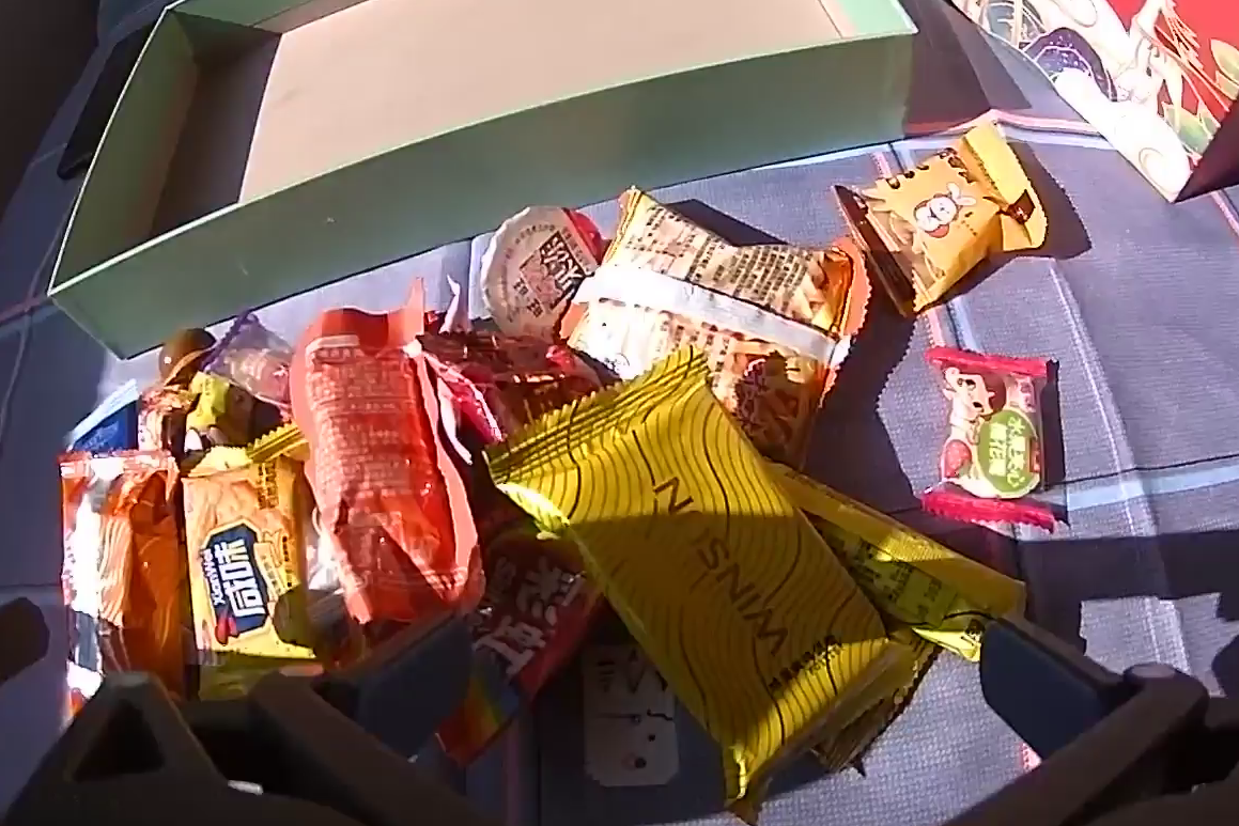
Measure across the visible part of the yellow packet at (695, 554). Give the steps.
Actual span ≈ 10.7 cm
Endpoints: (583, 399), (823, 730)
Span in the image = √((823 - 583)² + (730 - 399)²) = 409 px
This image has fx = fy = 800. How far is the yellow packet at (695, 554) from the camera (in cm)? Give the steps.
Depth = focal length · actual span / span in the image = 800 · 10.7 / 409 = 20.9 cm
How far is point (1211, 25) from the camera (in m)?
0.237
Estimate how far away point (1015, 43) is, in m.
0.342
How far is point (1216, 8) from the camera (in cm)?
23.1
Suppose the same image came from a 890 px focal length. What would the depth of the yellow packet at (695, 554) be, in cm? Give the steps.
Depth = focal length · actual span / span in the image = 890 · 10.7 / 409 = 23.3 cm
